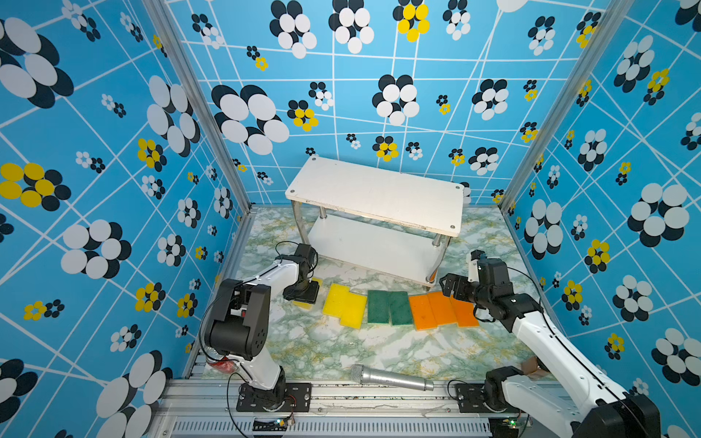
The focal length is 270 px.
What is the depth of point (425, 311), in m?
0.906
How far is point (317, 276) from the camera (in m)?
1.012
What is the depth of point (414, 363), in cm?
81.4
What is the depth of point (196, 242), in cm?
90.3
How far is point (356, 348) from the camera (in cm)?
83.9
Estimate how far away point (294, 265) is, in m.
0.669
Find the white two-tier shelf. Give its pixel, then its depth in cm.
(401, 232), 105.9 cm
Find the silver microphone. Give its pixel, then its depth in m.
(360, 373), 0.754 m
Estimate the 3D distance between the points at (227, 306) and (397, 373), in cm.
54.4
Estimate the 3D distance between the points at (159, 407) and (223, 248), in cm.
54.5
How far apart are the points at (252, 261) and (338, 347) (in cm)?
47.0
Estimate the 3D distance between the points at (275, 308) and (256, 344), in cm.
46.4
